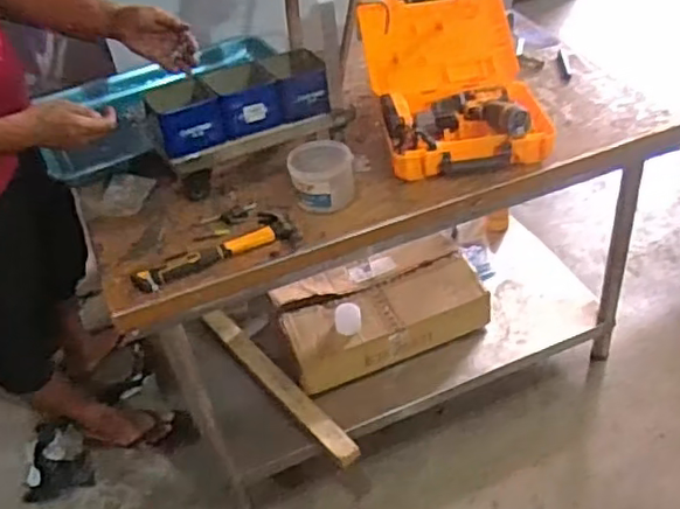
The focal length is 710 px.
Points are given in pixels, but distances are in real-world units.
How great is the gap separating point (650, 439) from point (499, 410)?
0.374m

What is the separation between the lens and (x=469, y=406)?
1.706 meters

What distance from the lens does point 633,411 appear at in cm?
170.8

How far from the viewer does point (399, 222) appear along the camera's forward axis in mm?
1306

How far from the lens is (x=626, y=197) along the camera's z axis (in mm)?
1552

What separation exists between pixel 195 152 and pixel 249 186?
120 millimetres

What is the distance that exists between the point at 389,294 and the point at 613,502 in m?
0.733

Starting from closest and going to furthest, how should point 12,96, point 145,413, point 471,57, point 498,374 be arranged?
point 12,96
point 471,57
point 498,374
point 145,413

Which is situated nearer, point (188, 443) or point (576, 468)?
point (576, 468)

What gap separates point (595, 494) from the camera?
5.198 feet

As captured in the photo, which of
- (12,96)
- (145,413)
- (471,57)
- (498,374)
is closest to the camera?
(12,96)

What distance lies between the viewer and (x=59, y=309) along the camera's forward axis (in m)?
1.779

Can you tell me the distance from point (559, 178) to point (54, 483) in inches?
55.13

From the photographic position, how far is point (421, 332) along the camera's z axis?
1708 mm

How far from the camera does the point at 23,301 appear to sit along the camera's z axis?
1668 mm

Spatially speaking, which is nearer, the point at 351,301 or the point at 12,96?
the point at 12,96

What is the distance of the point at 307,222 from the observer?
126.5 cm

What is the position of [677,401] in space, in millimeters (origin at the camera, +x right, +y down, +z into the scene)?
(852, 369, 1694)

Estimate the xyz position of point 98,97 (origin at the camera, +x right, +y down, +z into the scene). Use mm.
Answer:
(-514, -333, 1616)

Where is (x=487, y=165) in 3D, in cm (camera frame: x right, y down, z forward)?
(27.9, -16.7, 132.7)

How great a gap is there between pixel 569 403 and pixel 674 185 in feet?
3.363

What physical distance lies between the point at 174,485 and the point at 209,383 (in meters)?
0.278

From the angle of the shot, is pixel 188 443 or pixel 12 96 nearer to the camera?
pixel 12 96
